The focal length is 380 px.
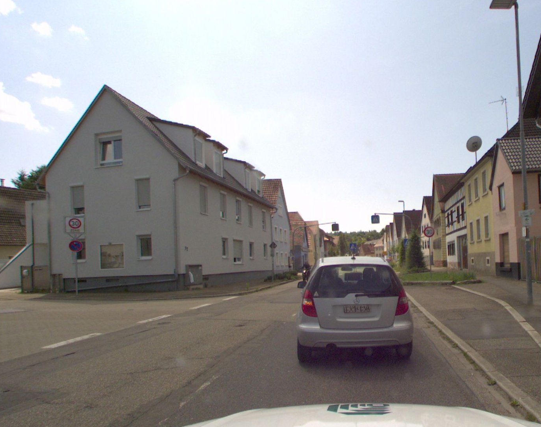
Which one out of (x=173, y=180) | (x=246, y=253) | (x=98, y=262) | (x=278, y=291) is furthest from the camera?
(x=246, y=253)

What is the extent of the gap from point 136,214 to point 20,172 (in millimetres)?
45862

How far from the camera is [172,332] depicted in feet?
29.0

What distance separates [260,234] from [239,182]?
4.71m

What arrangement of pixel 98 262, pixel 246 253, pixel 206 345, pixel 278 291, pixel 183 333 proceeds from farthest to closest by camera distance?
1. pixel 246 253
2. pixel 98 262
3. pixel 278 291
4. pixel 183 333
5. pixel 206 345

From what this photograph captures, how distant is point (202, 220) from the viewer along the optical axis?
78.3 feet

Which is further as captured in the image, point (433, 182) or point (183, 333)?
point (433, 182)

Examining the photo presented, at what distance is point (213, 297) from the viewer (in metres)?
18.1

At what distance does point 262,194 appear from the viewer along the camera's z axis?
35.6 metres

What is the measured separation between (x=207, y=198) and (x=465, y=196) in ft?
62.5

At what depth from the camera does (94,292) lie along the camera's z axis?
23.5 metres

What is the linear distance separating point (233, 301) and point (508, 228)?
13.8 metres

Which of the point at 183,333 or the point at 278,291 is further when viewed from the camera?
the point at 278,291

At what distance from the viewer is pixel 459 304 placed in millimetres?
10292

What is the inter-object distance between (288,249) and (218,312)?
31850 millimetres

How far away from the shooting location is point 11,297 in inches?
941

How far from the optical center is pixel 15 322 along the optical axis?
39.1 ft

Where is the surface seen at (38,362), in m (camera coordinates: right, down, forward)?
(-3.55, 2.38, 6.71)

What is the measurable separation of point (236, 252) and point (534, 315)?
895 inches

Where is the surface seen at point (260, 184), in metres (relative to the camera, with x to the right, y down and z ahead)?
(-0.55, -2.42, 35.49)

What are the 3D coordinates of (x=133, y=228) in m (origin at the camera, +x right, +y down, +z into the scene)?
(-7.06, 0.97, 22.77)

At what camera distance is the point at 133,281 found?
22.5 metres

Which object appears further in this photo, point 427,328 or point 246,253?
point 246,253
